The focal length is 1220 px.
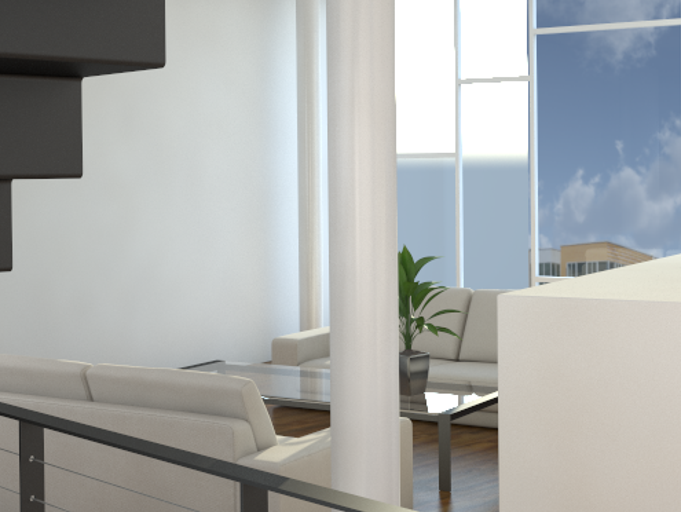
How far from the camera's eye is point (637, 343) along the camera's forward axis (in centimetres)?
298

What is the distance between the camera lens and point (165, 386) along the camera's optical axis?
378cm

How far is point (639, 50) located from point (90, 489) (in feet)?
15.9

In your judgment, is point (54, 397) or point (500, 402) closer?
point (500, 402)

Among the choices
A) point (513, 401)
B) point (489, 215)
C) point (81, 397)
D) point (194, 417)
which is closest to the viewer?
point (513, 401)

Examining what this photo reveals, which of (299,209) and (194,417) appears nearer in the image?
(194,417)

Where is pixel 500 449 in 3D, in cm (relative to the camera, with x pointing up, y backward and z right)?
(-50, -320, 42)

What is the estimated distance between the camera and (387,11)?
256 centimetres

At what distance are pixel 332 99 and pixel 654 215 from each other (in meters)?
5.25

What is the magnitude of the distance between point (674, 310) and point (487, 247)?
5.15 meters

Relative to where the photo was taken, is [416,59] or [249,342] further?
[416,59]

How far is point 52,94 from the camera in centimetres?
200

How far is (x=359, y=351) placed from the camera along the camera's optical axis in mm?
2580

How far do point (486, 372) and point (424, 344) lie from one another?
0.64 meters

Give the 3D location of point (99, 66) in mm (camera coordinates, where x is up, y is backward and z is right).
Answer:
(282, -1832, -357)

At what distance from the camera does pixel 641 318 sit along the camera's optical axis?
117 inches

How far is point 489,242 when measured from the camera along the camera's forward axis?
26.5 ft

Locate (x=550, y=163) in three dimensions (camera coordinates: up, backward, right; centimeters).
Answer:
(60, -779, 136)

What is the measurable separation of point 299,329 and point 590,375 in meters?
5.00

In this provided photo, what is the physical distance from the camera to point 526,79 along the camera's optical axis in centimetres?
781

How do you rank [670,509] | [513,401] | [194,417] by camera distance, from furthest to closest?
[194,417], [513,401], [670,509]

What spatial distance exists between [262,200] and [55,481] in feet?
12.4

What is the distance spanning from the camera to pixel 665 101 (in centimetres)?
736
